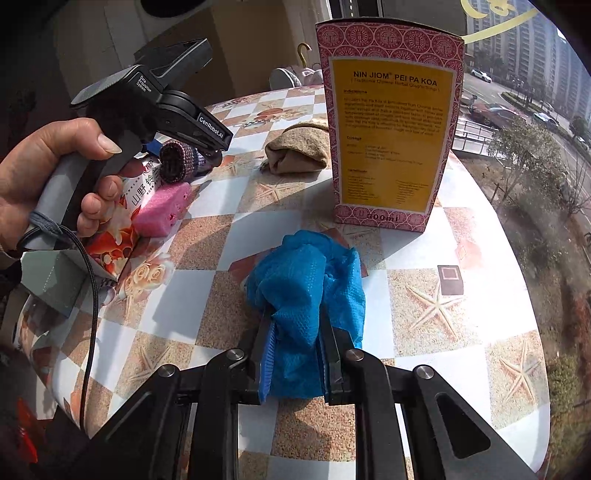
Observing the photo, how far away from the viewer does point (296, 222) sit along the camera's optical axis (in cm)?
19.4

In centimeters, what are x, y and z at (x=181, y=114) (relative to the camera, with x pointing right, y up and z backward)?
(-8.1, 9.7, -12.4)

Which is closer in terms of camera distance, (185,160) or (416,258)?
(416,258)

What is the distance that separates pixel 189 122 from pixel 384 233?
17.5 cm

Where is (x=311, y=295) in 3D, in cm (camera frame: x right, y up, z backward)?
(0.6, -1.9, -9.7)

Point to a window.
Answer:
[517, 92]

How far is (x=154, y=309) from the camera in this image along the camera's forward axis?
0.538 feet

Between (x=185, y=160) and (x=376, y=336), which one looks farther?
(x=185, y=160)

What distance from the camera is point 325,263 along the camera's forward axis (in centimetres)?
11.7

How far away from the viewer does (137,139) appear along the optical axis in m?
0.128

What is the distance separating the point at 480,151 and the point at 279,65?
2.867 metres

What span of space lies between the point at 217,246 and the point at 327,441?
0.565 ft

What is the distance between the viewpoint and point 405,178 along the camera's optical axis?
5.23 inches

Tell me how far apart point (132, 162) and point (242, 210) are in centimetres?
11.5

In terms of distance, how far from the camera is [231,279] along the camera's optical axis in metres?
0.171

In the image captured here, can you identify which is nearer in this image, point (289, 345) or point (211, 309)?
point (289, 345)

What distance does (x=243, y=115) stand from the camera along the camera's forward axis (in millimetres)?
404

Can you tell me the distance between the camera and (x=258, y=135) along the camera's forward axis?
0.320 metres
